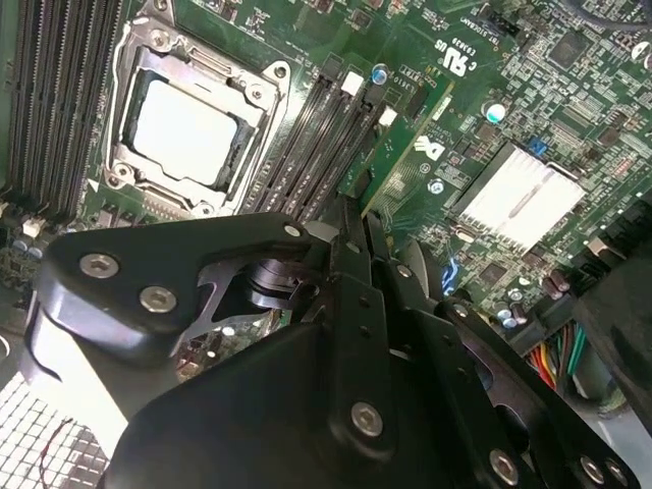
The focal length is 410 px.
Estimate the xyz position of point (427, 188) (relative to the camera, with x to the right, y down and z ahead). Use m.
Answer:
(0.053, -0.027, 0.207)

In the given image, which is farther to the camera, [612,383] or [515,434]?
[612,383]

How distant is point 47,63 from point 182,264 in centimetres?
16.3

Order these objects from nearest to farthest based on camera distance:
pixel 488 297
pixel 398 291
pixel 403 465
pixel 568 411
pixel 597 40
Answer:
1. pixel 403 465
2. pixel 568 411
3. pixel 398 291
4. pixel 597 40
5. pixel 488 297

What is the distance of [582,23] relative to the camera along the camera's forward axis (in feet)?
0.53

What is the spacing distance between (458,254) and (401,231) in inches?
1.40

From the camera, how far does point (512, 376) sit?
10.2cm

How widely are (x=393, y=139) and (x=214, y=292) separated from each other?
101mm

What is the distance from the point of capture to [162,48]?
174mm

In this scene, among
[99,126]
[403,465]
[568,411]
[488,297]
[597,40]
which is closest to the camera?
[403,465]

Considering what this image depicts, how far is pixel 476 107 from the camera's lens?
0.18 meters

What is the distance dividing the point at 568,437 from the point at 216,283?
0.09 metres

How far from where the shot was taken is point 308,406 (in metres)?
0.07

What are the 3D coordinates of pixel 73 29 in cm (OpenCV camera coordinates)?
(-11.0, -9.3, 17.4)

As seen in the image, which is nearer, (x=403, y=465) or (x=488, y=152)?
(x=403, y=465)

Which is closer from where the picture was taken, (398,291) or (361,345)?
(361,345)

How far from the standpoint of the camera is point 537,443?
0.09 metres

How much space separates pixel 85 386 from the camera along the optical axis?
0.07 metres

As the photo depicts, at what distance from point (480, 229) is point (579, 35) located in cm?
9.7

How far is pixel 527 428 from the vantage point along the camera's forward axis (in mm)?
95

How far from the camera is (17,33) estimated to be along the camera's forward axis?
0.18 m

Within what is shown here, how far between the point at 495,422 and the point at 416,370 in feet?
0.07

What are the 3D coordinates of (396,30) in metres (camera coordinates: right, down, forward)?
(0.030, -0.089, 0.168)
